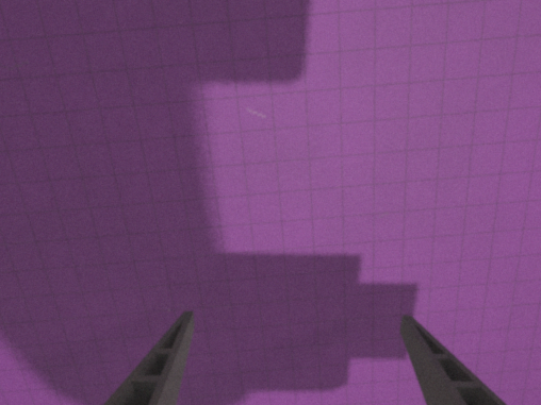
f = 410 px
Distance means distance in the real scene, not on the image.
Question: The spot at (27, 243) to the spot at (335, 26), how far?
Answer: about 11.6 cm

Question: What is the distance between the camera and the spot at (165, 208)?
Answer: about 13.0 cm

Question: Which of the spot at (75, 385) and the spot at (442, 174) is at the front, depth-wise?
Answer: the spot at (442, 174)

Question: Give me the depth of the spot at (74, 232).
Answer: about 13.3 cm

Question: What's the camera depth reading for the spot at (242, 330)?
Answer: about 14.6 cm

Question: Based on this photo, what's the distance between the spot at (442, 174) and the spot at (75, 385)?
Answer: about 15.0 cm

